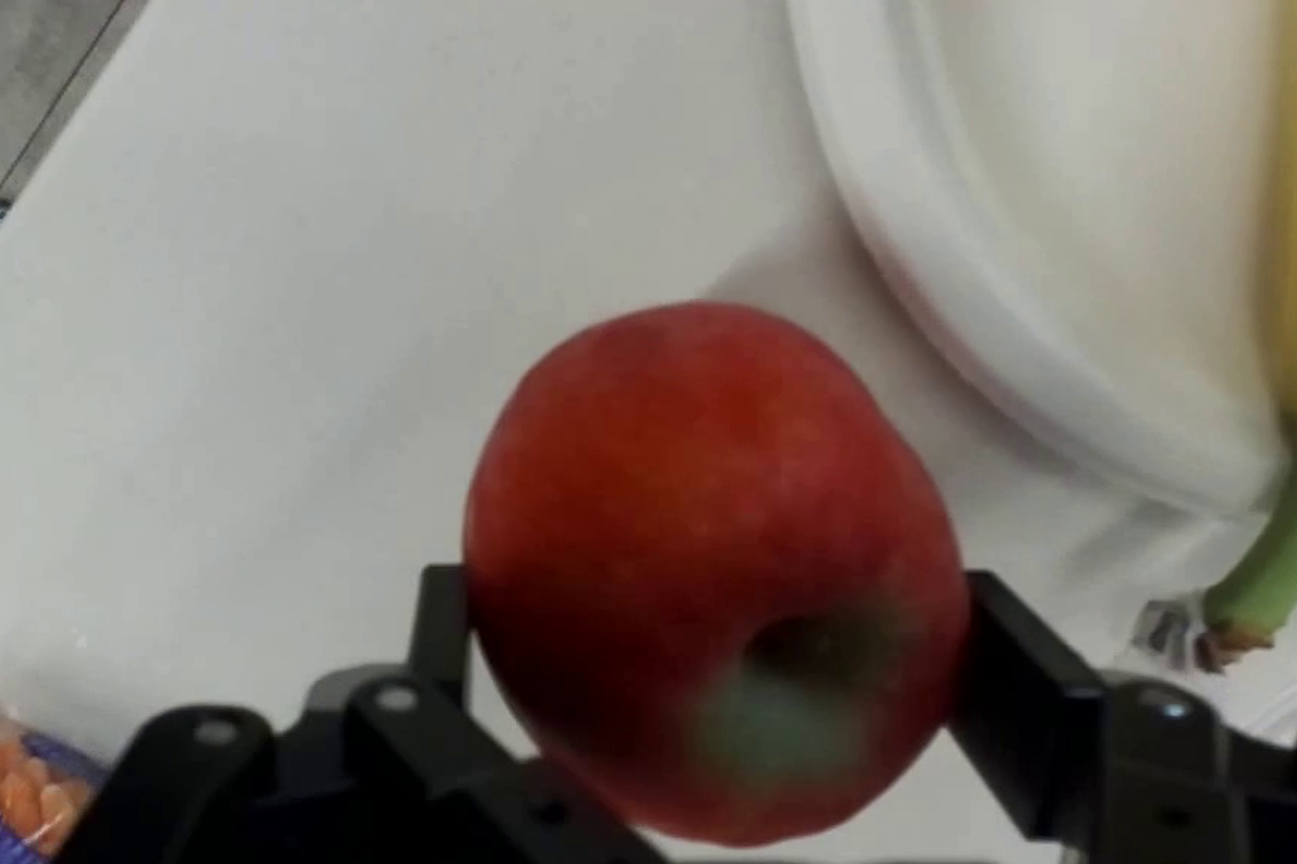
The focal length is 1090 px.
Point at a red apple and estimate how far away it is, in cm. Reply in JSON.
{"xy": [694, 512], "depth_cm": 12.2}
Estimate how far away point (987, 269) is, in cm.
16.5
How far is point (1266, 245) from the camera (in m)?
0.172
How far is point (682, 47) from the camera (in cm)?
17.0
